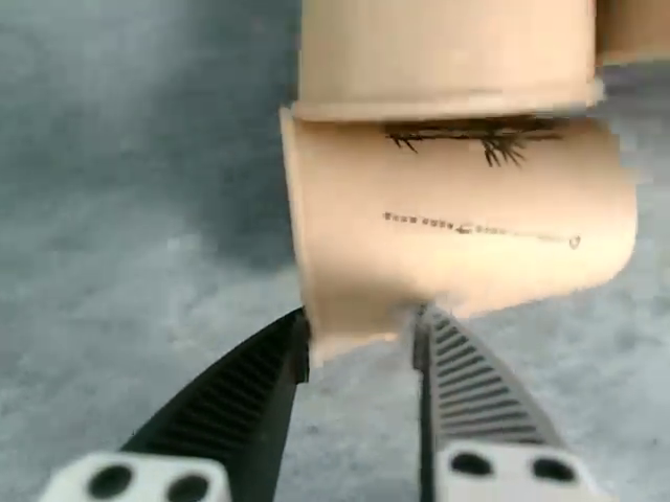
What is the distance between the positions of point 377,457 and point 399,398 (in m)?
0.037

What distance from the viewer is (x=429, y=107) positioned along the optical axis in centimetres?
10.2

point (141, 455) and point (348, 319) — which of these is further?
point (348, 319)

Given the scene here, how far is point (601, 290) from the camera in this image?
6.81 inches

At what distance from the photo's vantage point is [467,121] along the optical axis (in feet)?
0.427

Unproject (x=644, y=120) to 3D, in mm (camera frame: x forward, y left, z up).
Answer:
(142, -93, 39)

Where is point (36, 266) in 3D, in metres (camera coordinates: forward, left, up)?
(0.161, 0.101, -0.005)

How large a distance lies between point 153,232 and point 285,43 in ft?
0.240

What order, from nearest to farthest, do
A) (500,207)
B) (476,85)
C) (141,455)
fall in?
(141,455)
(476,85)
(500,207)

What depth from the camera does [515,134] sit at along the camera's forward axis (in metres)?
0.130

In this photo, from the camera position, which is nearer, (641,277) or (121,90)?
(121,90)

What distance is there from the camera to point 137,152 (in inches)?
5.60

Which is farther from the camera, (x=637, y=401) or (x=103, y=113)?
(x=637, y=401)

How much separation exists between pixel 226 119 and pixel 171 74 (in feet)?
0.061

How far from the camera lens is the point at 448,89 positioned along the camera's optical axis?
0.101 m

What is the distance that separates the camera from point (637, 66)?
0.443 feet

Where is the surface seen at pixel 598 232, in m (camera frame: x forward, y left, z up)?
(0.130, -0.072, 0.005)

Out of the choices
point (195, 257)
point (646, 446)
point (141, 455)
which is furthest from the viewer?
point (646, 446)

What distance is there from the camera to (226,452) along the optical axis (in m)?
0.082

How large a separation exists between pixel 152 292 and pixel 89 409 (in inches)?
2.65

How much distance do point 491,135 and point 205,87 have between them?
0.264 ft

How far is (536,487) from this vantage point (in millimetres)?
70

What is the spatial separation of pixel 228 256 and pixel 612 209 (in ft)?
0.384
